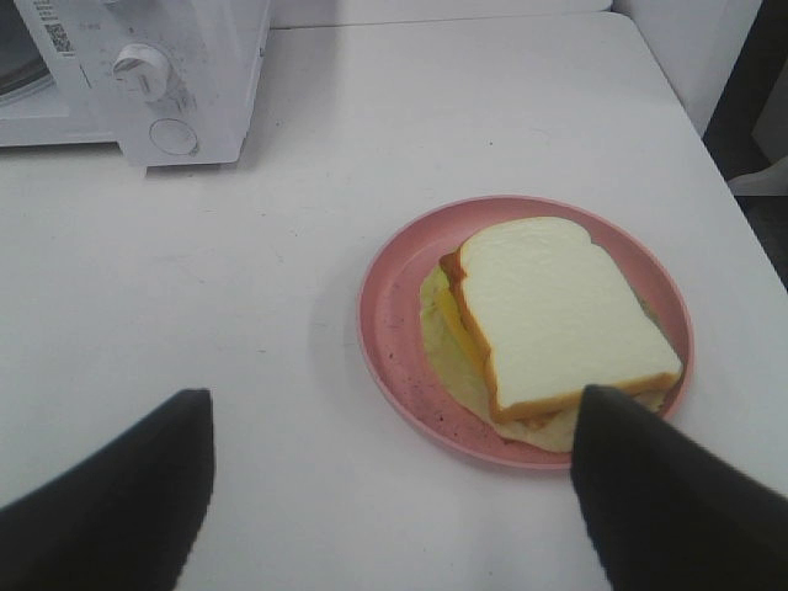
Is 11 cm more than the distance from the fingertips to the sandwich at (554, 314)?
nope
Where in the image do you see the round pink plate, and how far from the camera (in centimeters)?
(394, 320), 41.8 cm
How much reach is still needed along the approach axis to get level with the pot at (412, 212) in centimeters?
I can't tell, because I don't see any pot.
